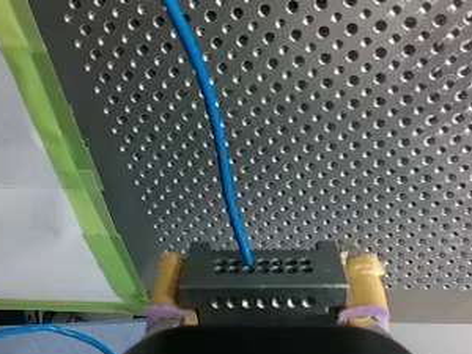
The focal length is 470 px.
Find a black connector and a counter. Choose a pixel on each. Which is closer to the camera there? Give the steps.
Black connector: pixel (263, 287), depth: about 11.1 cm
Counter: pixel (438, 118), depth: about 37.9 cm
Comparison: 11.1 < 37.9
Closer: black connector
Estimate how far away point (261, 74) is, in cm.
37.7
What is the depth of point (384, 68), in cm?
35.7
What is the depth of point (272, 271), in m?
0.12
